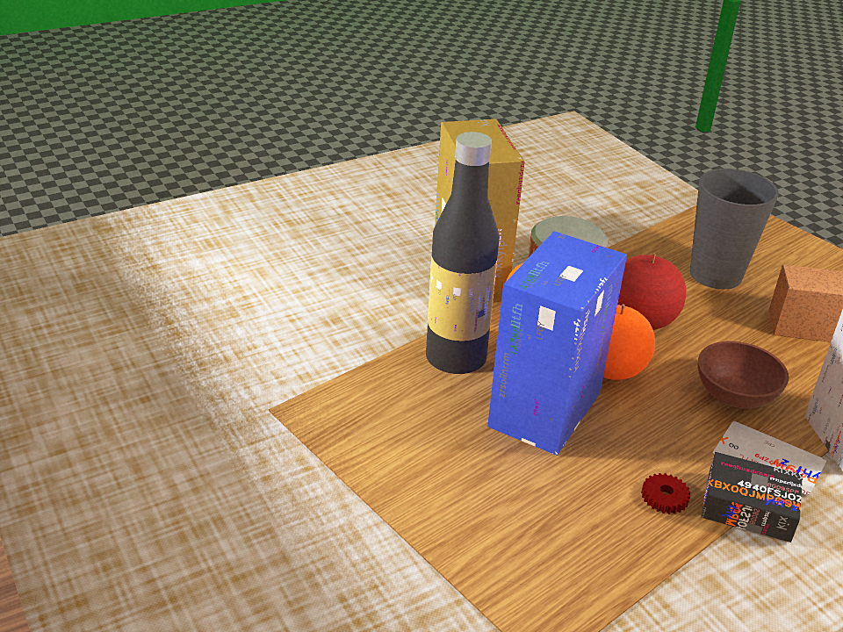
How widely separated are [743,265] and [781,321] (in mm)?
87

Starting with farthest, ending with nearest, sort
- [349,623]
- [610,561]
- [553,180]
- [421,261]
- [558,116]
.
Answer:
[558,116] > [553,180] > [421,261] > [610,561] > [349,623]

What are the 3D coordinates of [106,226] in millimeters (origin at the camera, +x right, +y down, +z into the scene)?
(-360, -102, 1151)

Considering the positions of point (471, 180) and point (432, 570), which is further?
point (471, 180)

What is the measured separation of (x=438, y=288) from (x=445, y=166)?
0.171 metres

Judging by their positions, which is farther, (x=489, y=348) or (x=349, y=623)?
(x=489, y=348)

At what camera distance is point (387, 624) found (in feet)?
2.389

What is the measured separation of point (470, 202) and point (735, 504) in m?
0.331

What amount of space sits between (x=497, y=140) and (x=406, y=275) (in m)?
0.188

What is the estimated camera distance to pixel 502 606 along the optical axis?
74.3 centimetres

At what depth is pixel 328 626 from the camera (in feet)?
2.378

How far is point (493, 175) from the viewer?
0.968 m

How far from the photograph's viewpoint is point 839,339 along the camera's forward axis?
0.867 m

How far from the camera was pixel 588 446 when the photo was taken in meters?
0.887

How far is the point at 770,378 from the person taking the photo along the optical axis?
952mm

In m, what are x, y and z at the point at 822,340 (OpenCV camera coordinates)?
(0.410, 0.025, 1.028)

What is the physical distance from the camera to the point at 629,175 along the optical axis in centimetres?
131.1

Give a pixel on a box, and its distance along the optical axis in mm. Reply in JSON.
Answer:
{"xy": [752, 497], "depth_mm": 807}
